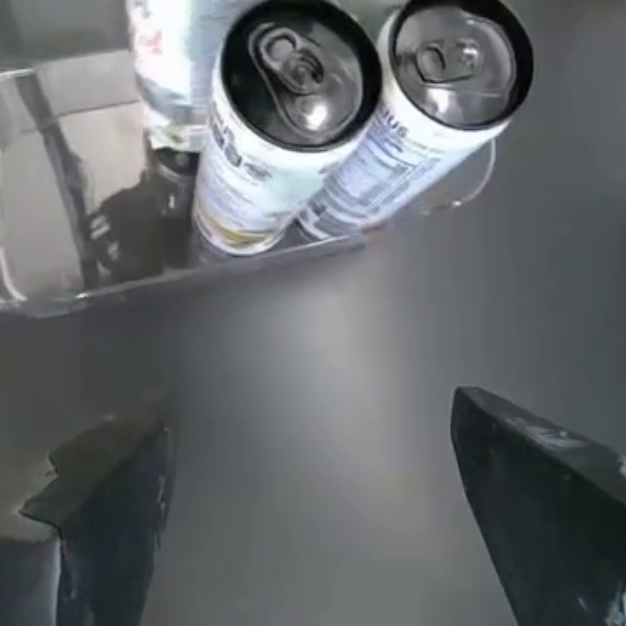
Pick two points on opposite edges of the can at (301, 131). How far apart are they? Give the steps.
Real size ≈ 5.0 cm
Edge pixels: (210, 117), (356, 140)
Size in pixels = √((356 − 210)² + (140 − 117)²) = 148 px
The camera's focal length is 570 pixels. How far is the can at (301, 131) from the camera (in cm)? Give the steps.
Depth = focal length × real size / size in pixels = 570 × 5.0 / 148 = 19.3 cm
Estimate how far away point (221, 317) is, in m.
0.335
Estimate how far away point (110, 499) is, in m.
0.070
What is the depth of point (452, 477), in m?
0.344
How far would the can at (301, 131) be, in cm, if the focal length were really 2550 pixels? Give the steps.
Depth = focal length × real size / size in pixels = 2550 × 5.0 / 148 = 86.1 cm
